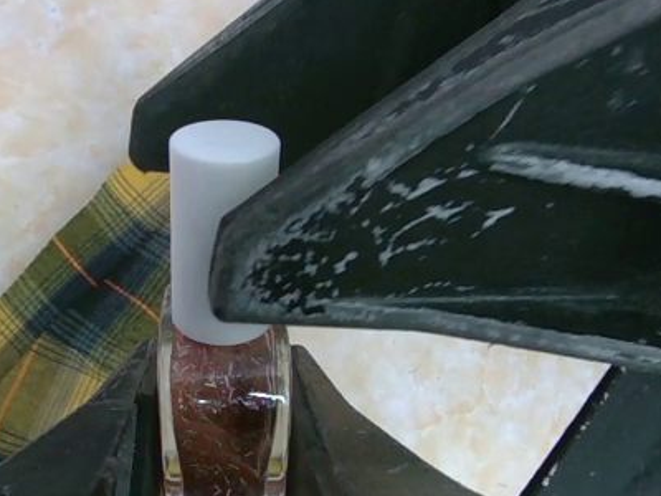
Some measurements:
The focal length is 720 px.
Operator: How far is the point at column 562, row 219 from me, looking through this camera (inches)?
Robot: 3.9 inches
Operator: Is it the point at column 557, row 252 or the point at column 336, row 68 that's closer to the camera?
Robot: The point at column 557, row 252
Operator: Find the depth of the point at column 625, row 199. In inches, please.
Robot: 4.0 inches
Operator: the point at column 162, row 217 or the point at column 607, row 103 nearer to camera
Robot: The point at column 607, row 103
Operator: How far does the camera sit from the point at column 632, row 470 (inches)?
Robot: 18.1 inches
